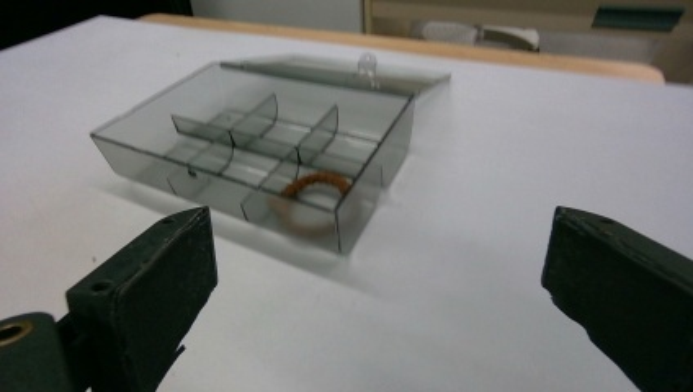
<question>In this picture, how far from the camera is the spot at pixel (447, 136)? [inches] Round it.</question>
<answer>11</answer>
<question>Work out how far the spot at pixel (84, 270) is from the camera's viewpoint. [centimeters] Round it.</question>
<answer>21</answer>
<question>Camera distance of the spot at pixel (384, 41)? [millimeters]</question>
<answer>495</answer>
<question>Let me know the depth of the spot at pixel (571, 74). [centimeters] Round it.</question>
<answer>35</answer>
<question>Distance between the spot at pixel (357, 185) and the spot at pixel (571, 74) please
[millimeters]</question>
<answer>293</answer>
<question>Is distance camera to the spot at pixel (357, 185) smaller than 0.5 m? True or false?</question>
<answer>true</answer>
